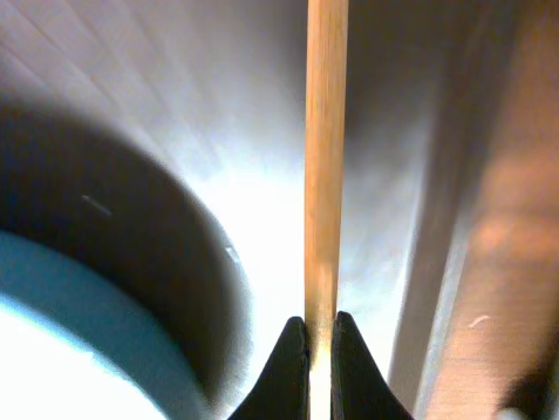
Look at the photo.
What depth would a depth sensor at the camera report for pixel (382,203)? 129mm
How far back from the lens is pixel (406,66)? 110mm
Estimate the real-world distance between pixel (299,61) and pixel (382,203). 54mm
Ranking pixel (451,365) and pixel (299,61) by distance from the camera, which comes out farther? Pixel (451,365)
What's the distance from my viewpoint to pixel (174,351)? 157mm
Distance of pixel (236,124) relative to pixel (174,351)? 95mm
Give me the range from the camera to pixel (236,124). 124mm
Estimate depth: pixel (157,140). 130mm
